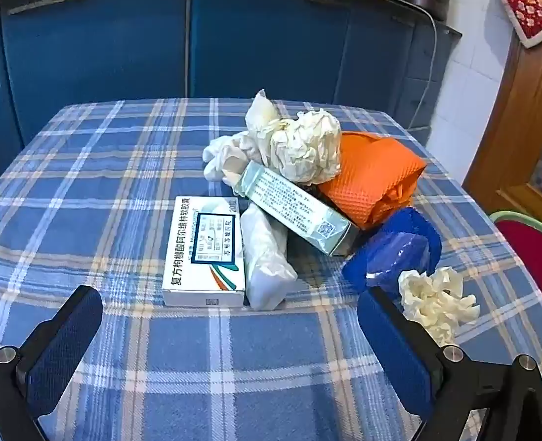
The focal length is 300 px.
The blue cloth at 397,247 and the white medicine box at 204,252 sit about 12.5 cm from each other.
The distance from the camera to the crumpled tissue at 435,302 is 16.3 cm.
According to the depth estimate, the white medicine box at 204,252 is 19.2 cm from the camera.
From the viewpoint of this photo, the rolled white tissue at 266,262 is 17.5 cm away.
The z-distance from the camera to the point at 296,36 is 66.0 cm.
